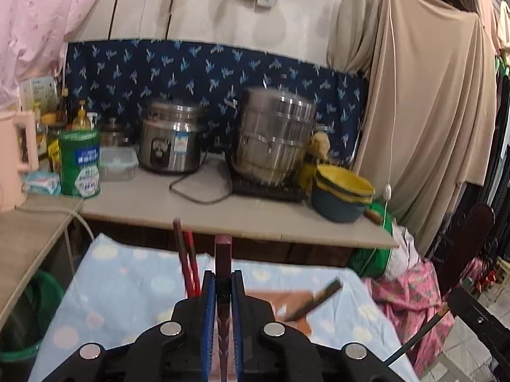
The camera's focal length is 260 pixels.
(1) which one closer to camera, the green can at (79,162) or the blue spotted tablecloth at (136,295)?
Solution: the blue spotted tablecloth
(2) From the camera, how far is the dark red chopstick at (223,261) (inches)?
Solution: 4.5 inches
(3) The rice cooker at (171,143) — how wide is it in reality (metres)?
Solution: 0.219 metres
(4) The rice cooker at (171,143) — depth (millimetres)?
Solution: 879 millimetres
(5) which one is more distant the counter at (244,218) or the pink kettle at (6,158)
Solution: the counter
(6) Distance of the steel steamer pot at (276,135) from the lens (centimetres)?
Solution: 81.4 centimetres
